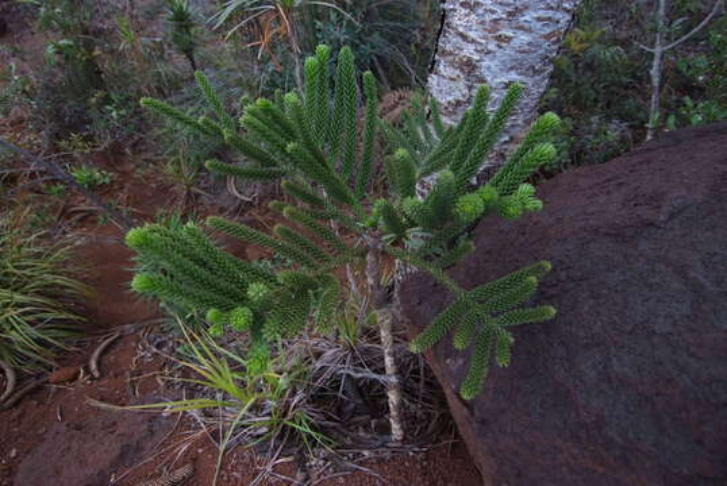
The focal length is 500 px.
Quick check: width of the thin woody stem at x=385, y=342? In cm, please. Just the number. 1.9
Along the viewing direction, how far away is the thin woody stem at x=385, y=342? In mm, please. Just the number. 883
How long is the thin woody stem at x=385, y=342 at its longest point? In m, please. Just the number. 0.332
